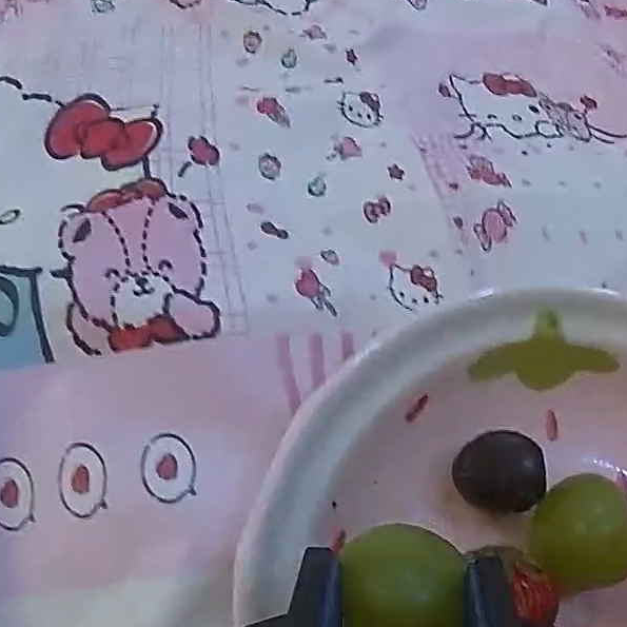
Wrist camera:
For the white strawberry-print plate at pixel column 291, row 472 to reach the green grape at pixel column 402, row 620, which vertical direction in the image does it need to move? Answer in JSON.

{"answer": "down"}

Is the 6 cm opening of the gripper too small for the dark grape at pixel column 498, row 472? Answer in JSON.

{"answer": false}

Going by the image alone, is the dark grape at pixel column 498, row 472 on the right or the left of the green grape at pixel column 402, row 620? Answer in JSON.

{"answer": "right"}

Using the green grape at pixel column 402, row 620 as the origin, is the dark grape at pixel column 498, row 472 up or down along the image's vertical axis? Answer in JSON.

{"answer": "up"}

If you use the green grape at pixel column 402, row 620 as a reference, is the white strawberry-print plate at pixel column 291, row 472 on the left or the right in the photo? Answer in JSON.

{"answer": "left"}

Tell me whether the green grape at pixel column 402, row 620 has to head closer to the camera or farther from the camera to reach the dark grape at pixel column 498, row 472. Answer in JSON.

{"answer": "farther"}

